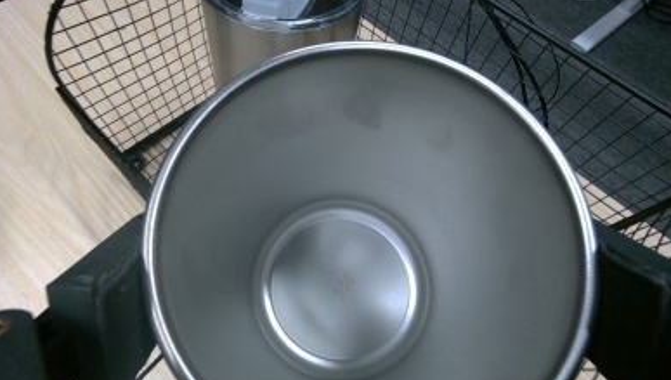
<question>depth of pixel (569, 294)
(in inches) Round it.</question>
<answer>around 3 inches</answer>
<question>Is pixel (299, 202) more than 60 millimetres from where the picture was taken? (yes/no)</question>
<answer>yes</answer>
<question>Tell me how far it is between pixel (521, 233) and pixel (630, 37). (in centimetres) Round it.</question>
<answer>around 189 centimetres</answer>
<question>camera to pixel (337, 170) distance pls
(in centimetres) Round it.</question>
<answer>around 11 centimetres</answer>
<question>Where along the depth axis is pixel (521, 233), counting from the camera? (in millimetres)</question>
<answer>around 85 millimetres</answer>
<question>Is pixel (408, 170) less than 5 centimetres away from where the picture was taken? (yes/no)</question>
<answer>no</answer>
